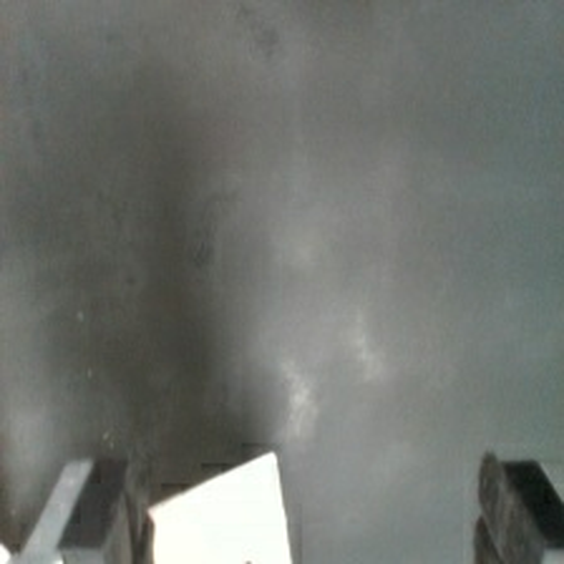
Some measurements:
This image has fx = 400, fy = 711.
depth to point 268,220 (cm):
13.3
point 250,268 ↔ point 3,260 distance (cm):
7.5
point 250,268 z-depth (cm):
13.6
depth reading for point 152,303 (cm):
13.3
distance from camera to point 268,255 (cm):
13.7
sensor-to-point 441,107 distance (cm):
13.5
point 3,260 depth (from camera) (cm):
12.0
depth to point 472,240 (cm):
15.2
